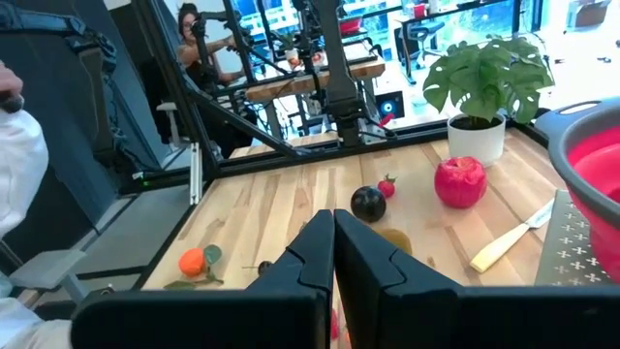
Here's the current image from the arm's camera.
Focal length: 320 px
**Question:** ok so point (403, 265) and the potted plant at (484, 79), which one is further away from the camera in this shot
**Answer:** The potted plant at (484, 79), I'd say.

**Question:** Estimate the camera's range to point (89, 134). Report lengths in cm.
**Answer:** Roughly 264.9 centimetres from the viewpoint.

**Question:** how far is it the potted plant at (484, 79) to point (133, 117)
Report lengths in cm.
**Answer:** I get 322.8 centimetres.

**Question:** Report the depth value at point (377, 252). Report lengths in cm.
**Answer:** It's roughly 7.3 centimetres from the lens.

